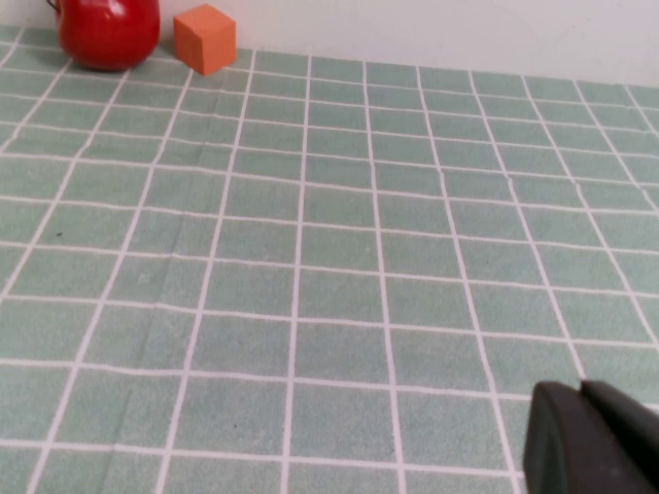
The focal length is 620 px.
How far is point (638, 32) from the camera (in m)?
0.56
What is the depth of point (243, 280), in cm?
34.2
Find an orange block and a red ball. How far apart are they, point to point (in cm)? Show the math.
Orange block: pixel (205, 38), depth ≈ 49.3 cm
Red ball: pixel (107, 30), depth ≈ 45.8 cm
Offset in the image plane ≈ 6.5 cm
Depth offset = 49.3 − 45.8 = 3.5 cm
Distance = √(offset in the image plane² + depth offset²) = √(6.5² + 3.5²) = 7.4 cm
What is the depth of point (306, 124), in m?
0.48
